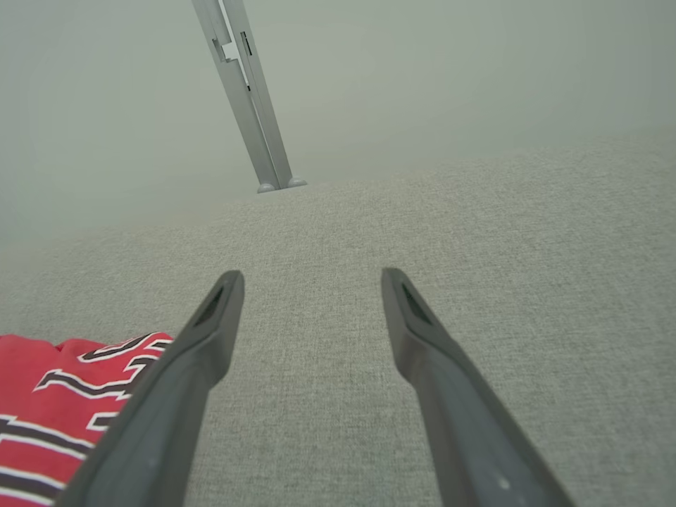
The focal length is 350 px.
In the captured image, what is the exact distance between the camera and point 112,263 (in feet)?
1.020

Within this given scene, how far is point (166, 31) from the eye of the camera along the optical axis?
20.84 inches

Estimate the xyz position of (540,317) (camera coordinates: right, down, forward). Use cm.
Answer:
(10.2, 3.3, 18.7)

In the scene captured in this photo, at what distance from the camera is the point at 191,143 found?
649 millimetres

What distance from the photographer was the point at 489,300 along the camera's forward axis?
0.200 m

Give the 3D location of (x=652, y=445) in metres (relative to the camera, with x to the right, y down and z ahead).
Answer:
(0.119, 0.073, 0.138)

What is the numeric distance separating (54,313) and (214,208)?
0.181m

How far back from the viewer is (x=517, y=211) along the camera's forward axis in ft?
0.854

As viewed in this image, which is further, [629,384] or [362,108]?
[362,108]

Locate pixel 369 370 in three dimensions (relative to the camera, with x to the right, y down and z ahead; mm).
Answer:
(15, 59, 178)

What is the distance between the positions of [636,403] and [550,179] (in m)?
0.189

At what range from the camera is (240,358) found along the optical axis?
0.641 feet

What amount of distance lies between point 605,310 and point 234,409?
192 mm

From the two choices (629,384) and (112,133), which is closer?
(629,384)

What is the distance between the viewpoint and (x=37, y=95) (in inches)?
23.39

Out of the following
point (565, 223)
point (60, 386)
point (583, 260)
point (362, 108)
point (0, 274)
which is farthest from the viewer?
point (362, 108)

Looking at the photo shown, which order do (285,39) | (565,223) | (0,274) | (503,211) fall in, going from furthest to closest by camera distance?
(285,39) > (0,274) > (503,211) > (565,223)

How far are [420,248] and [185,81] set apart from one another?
552 millimetres

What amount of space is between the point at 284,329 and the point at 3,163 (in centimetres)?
89.9

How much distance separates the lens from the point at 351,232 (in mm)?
275

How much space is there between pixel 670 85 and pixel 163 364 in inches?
31.29

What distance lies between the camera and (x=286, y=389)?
17.6 centimetres

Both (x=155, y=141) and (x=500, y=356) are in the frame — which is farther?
(x=155, y=141)
